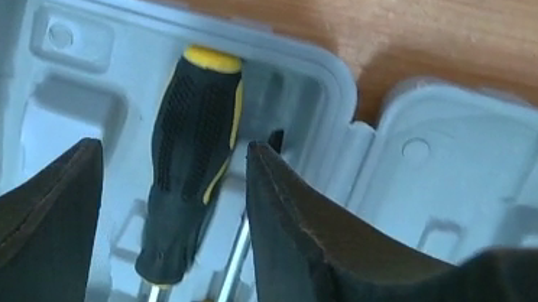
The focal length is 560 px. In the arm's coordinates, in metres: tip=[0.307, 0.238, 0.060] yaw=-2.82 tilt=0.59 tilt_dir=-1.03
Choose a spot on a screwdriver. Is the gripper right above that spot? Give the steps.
Screwdriver: pixel (190, 158)
Going straight down, the gripper lands at: (183, 131)
Offset right in the image ≈ 0.002 m
Offset up in the image ≈ -0.008 m
Image right, in the arm's axes = (cos(yaw), sin(yaw)) = (cos(-2.82), sin(-2.82)) = (-0.949, -0.316)
Image up, in the arm's axes = (-sin(yaw), cos(yaw)) = (0.316, -0.949)
Move = offset right · image right + offset up · image up = 0.002 · (-0.949, -0.316) + (-0.008) · (0.316, -0.949) = (-0.004, 0.007) m
New position = tip + move = (0.307, 0.238) + (-0.004, 0.007) = (0.303, 0.245) m
Distance to move = √((-0.004)² + 0.007²) = 0.008 m
Lined up (within 0.02 m)? 0.008 < 0.02, so yes
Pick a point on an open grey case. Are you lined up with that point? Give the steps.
Open grey case: pixel (6, 28)
Going straight down, the gripper lands at: (183, 131)
Offset right in the image ≈ -0.059 m
Offset up in the image ≈ 0.027 m
Image right, in the arm's axes = (cos(yaw), sin(yaw)) = (cos(-2.82), sin(-2.82)) = (-0.949, -0.316)
Image up, in the arm's axes = (-sin(yaw), cos(yaw)) = (0.316, -0.949)
Move = offset right · image right + offset up · image up = -0.059 · (-0.949, -0.316) + 0.027 · (0.316, -0.949) = (0.065, -0.007) m
New position = tip + move = (0.307, 0.238) + (0.065, -0.007) = (0.372, 0.231) m
Distance to move = √(0.065² + (-0.007)²) = 0.065 m
Lined up (within 0.02 m)? 0.065 ≥ 0.02, so no
